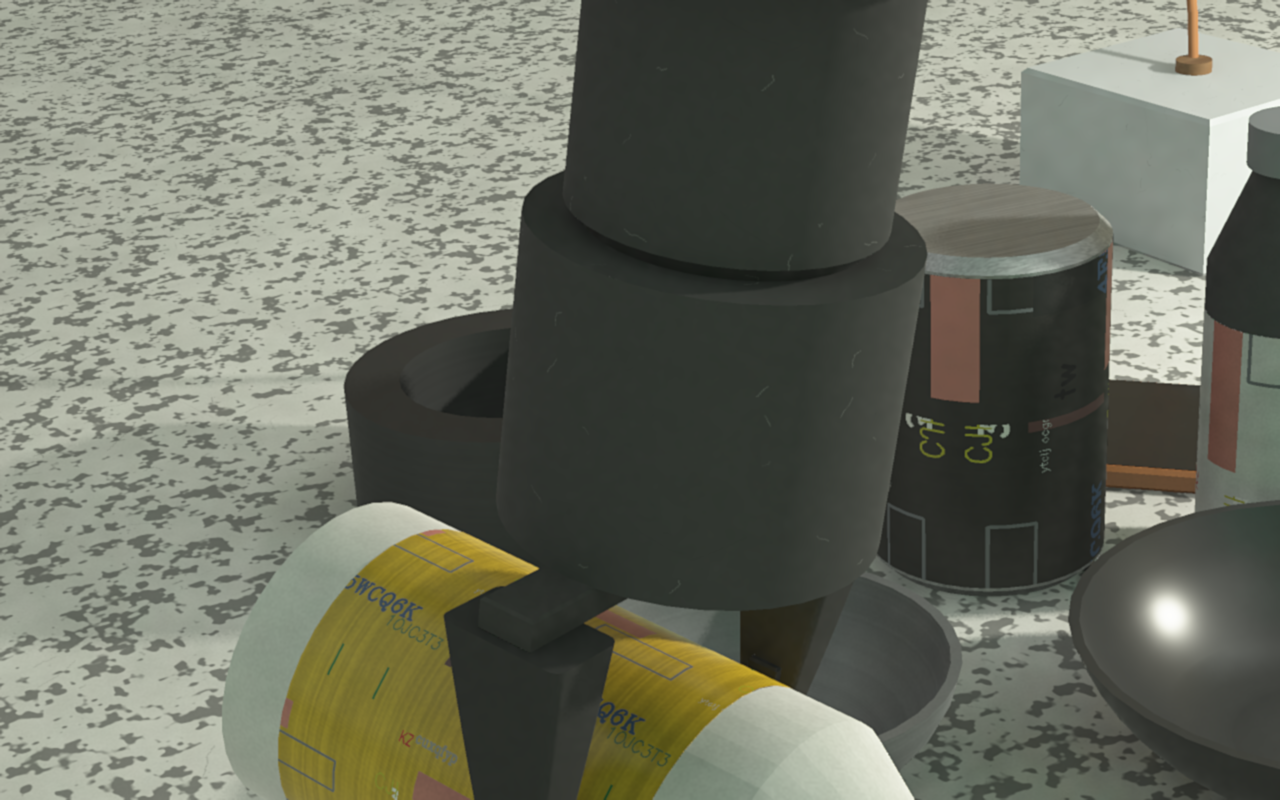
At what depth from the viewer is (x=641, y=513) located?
0.36m

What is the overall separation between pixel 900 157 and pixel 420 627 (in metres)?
0.13

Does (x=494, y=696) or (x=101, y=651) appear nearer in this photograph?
(x=494, y=696)

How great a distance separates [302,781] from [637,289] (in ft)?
0.45

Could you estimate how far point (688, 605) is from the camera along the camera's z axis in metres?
0.37

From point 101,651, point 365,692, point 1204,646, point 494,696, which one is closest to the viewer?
point 494,696

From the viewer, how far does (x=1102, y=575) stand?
64.4 centimetres

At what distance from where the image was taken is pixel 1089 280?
26.72 inches

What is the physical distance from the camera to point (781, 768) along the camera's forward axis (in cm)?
39.1

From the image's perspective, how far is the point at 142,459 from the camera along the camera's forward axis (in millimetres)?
839

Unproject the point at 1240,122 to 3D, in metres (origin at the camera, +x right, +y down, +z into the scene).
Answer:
(0.238, -0.110, 0.929)

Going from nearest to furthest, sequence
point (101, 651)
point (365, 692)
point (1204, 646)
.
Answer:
point (365, 692)
point (1204, 646)
point (101, 651)

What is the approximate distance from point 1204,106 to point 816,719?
59.4cm

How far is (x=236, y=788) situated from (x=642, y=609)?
12.2cm

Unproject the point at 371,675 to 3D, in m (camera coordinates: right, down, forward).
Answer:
(-0.049, 0.050, 0.424)

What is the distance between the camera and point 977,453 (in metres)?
0.69

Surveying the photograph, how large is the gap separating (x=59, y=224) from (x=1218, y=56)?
52.7 cm

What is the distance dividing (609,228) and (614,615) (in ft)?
0.32

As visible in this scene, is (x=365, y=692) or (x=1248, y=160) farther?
(x=1248, y=160)

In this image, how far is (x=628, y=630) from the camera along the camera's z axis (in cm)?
42.4

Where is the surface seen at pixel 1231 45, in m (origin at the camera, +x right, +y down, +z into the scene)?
(0.257, -0.154, 1.016)

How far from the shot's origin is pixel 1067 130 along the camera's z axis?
0.99 m
